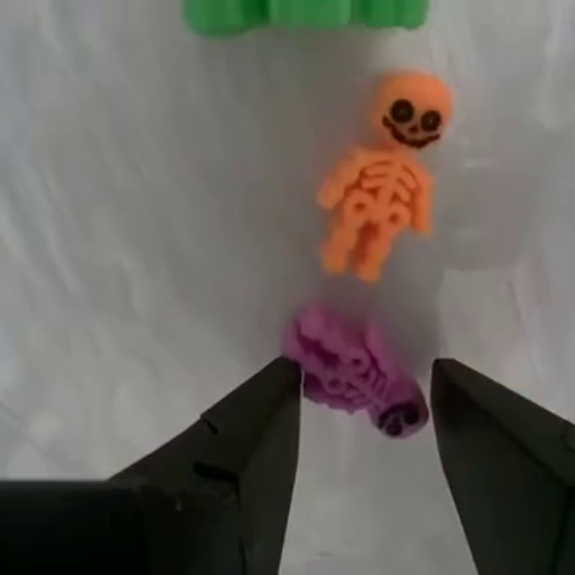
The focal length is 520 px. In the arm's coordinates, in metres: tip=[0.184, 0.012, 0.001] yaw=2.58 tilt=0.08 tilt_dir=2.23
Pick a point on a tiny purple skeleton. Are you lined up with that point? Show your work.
Tiny purple skeleton: at (355, 371)
Going straight down, the gripper lands at: (365, 377)
Gap right in the picture ≈ -0.003 m
Gap up in the picture ≈ 0.007 m
Picture right, in the arm's axes = (cos(yaw), sin(yaw)) = (cos(2.58), sin(2.58)) = (-0.846, 0.533)
Picture up, in the arm's axes = (-sin(yaw), cos(yaw)) = (-0.533, -0.846)
Move = gap right · picture right + gap up · picture up = -0.003 · (-0.846, 0.533) + 0.007 · (-0.533, -0.846) = (-0.001, -0.008) m
New position = tip + move = (0.184, 0.012) + (-0.001, -0.008) = (0.183, 0.004) m
Length of the move = √((-0.001)² + (-0.008)²) = 0.008 m
Lined up (within 0.02 m)? 0.008 < 0.02, so yes
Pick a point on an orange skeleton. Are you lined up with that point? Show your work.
Orange skeleton: at (382, 173)
Going straight down, the gripper lands at: (365, 377)
Gap right in the picture ≈ 0.000 m
Gap up in the picture ≈ 0.044 m
Picture right, in the arm's axes = (cos(yaw), sin(yaw)) = (cos(2.58), sin(2.58)) = (-0.846, 0.533)
Picture up, in the arm's axes = (-sin(yaw), cos(yaw)) = (-0.533, -0.846)
Move = gap right · picture right + gap up · picture up = 0.000 · (-0.846, 0.533) + 0.044 · (-0.533, -0.846) = (-0.023, -0.037) m
New position = tip + move = (0.184, 0.012) + (-0.023, -0.037) = (0.161, -0.025) m
Length of the move = √((-0.023)² + (-0.037)²) = 0.044 m
Lined up (within 0.02 m)? 0.044 ≥ 0.02, so no
